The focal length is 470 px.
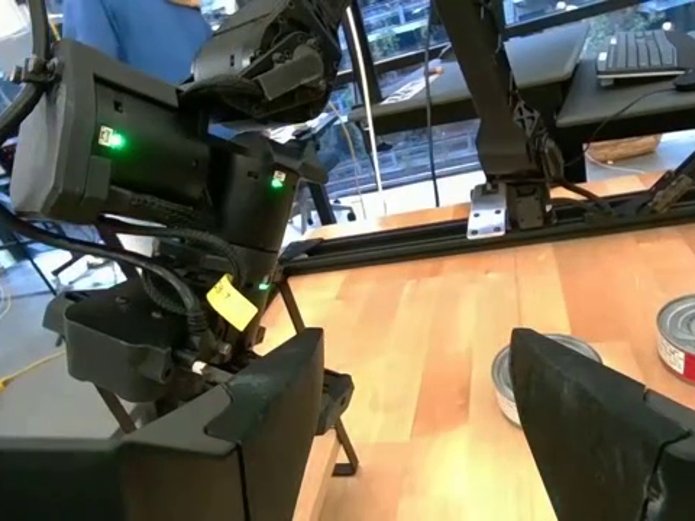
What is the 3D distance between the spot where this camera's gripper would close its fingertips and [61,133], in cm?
17.1

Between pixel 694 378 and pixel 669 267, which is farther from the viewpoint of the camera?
pixel 669 267

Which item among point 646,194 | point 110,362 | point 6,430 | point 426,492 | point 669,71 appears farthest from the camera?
point 6,430

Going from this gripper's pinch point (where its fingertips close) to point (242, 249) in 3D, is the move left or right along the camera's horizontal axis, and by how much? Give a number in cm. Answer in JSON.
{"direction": "left", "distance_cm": 7.3}

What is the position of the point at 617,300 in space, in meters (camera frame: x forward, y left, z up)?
(0.446, -0.268, -0.039)

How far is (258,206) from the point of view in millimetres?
252

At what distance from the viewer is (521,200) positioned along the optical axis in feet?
1.920

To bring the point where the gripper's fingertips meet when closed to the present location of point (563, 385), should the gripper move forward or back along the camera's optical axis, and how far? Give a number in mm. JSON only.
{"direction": "back", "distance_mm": 32}

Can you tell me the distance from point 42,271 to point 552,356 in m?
4.435

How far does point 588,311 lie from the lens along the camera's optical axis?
0.447m

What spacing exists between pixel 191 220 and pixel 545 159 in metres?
0.445

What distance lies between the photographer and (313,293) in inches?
25.96

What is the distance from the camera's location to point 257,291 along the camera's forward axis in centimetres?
26.2

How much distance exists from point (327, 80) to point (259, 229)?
0.093 metres

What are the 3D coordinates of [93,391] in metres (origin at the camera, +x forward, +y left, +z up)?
(2.319, 1.216, -0.630)

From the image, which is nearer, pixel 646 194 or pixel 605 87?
pixel 646 194

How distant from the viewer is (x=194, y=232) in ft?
0.797

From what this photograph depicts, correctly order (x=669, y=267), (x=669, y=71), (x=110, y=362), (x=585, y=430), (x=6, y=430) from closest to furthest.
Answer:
(x=585, y=430) → (x=110, y=362) → (x=669, y=267) → (x=669, y=71) → (x=6, y=430)

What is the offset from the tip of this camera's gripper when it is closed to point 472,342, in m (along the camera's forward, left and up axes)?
(0.355, -0.108, -0.062)

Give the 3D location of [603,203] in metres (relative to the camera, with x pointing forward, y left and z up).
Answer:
(0.572, -0.324, 0.073)

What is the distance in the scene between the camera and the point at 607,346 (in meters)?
0.398

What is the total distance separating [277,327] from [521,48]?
0.960 meters

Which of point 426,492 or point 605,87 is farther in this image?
point 605,87

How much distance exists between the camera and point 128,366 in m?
0.215

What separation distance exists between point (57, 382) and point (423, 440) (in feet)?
8.785

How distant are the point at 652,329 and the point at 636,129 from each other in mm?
495

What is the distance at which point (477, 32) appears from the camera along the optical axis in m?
0.452
